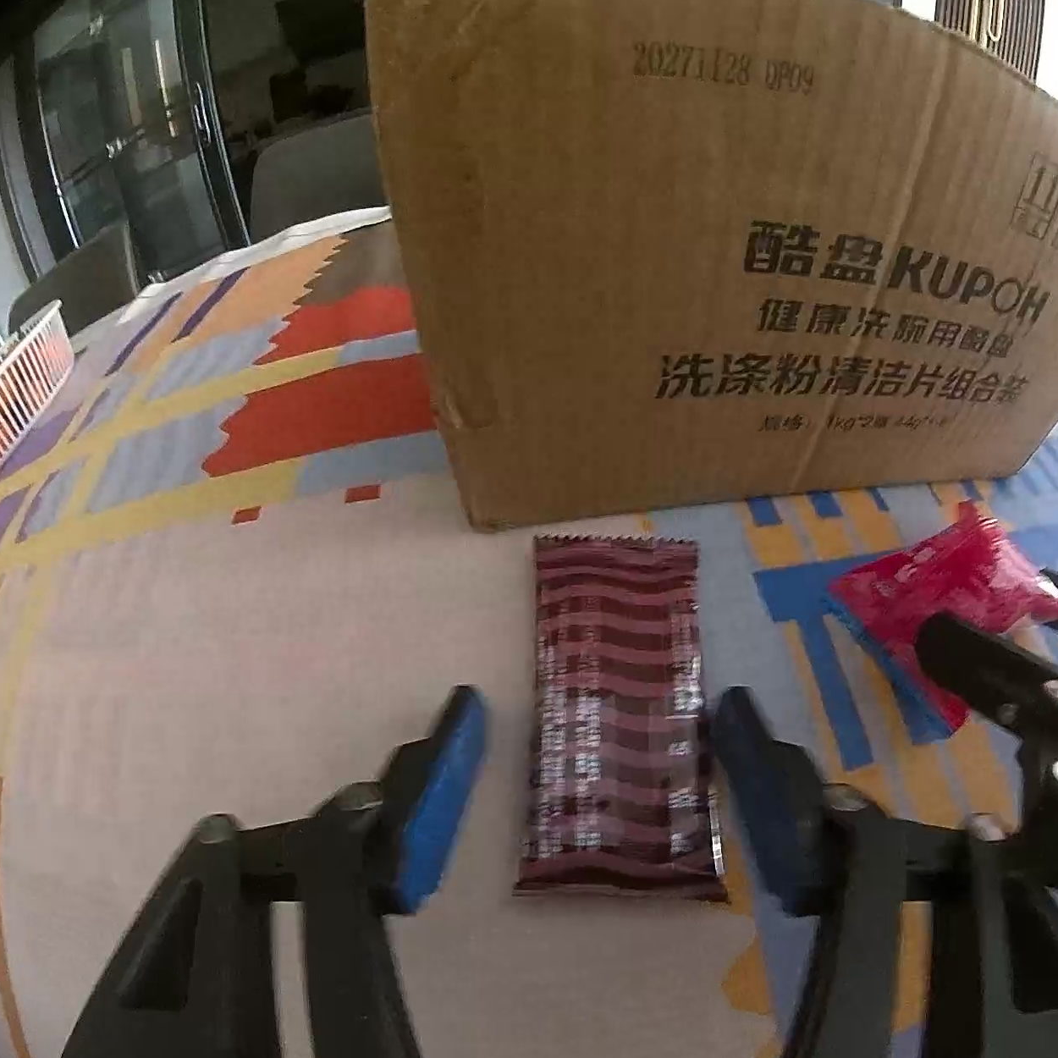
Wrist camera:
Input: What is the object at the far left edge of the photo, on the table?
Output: A white slatted basket
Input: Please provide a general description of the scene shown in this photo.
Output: A gripper with open jaws reaches over a table covered with a colourful patterned cloth, where small packets have been placed. A brown container with printed writing stands behind them. Glass doors and dark chairs can be seen in the background.
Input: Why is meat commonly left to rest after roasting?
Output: Resting allows the juices to redistribute, so that the meat stays moist when it is carved.
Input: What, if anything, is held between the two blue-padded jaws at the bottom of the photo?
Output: Nothing is being held.
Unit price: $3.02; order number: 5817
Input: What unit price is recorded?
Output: The recorded unit price is $3.02.
Input: Which is the closer of the two, the large cardboard box seen at (x=734, y=272) or the pouch seen at (x=935, y=603)?
Output: The large cardboard box, I think.
